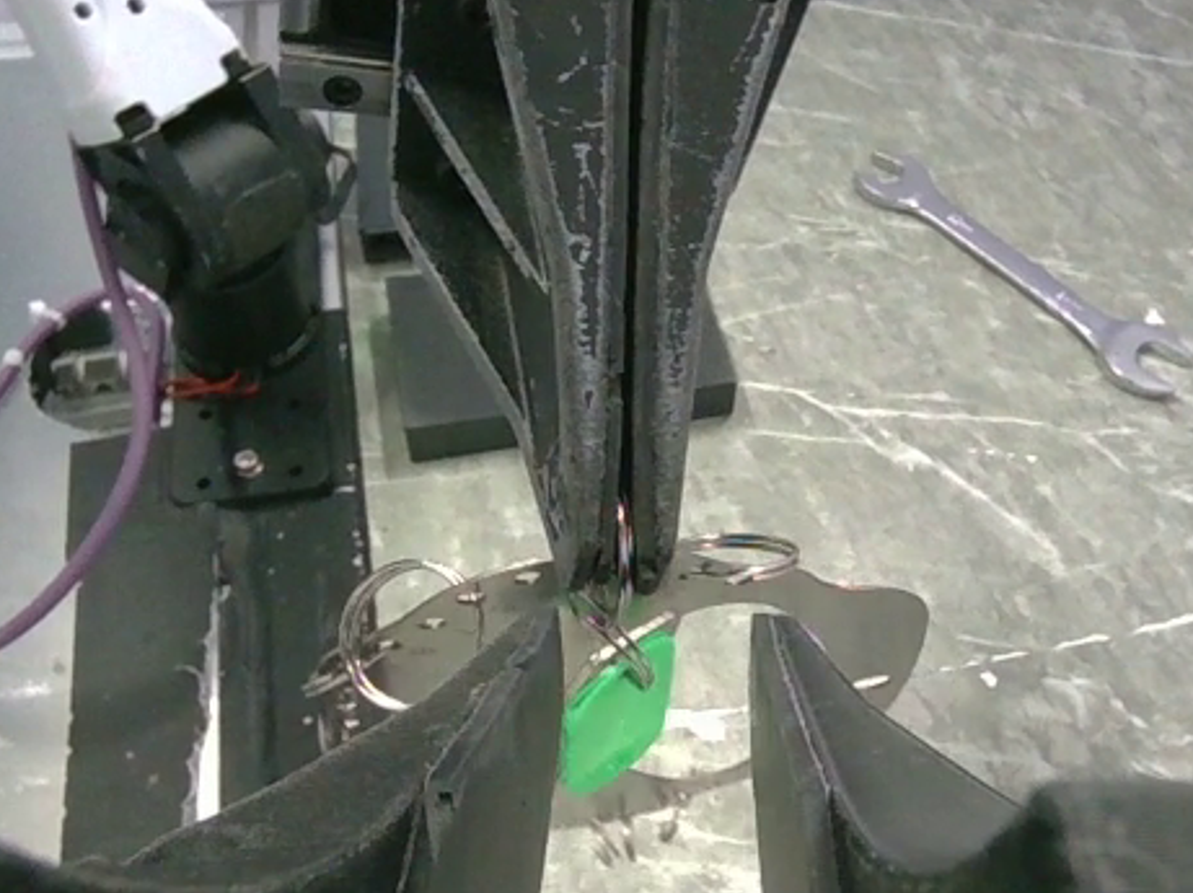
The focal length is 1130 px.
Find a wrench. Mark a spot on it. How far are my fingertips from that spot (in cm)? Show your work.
Where the fingertips would meet: at (657, 638), depth ≈ 14.9 cm
Wrench: at (896, 190), depth ≈ 66.5 cm
Forward = object depth - fingertip depth = 66.5 - 14.9 = 51.6 cm
Right of the fingertips ≈ 12.2 cm
Down from the fingertips ≈ -20.0 cm
Total distance = sqrt(forward^2 + right^2 + down^2) = sqrt(51.6^2 + 12.2^2 + (-20.0)^2) = 56.7 cm
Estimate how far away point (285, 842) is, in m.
0.074
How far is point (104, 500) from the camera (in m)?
0.499
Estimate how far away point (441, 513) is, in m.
0.515
